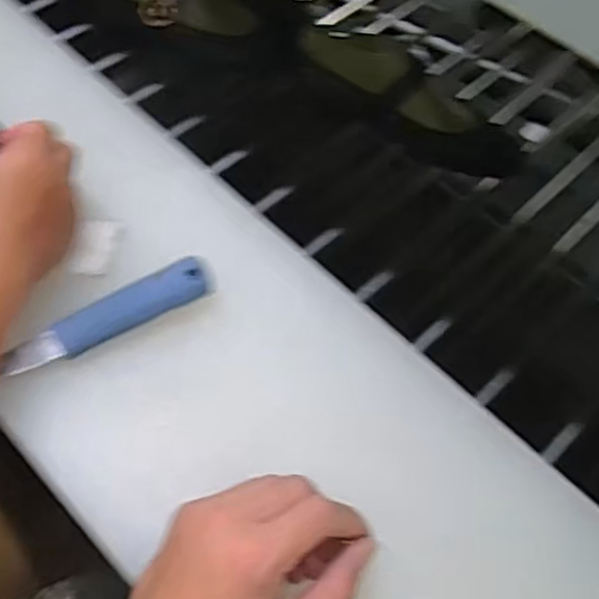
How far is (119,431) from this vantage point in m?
0.469

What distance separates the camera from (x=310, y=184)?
0.944 meters

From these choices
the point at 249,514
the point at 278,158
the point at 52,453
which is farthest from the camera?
the point at 278,158

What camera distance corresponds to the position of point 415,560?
0.484m

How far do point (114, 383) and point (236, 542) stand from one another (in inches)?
6.92

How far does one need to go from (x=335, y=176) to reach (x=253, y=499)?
628 millimetres

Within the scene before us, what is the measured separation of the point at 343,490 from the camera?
0.494m

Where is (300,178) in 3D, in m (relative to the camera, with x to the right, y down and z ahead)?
(0.001, -0.163, 0.945)

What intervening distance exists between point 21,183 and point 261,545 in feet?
0.902

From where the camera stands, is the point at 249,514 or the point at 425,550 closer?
the point at 249,514

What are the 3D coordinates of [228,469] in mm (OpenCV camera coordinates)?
(-49, 116, 479)

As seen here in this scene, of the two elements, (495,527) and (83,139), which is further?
(83,139)

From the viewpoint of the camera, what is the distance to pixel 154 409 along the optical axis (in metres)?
0.485

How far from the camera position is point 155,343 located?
1.665 ft

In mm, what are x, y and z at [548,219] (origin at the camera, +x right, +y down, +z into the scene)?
(324, -105, 918)

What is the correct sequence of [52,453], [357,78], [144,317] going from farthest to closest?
1. [357,78]
2. [144,317]
3. [52,453]

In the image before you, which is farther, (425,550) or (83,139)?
(83,139)

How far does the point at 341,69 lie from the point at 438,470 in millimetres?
378

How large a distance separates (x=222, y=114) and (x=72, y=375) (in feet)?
1.778

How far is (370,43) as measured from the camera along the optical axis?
2.174ft

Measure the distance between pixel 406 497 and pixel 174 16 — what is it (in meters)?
0.514

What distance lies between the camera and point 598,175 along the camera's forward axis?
908 mm

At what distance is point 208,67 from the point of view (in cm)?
89.6
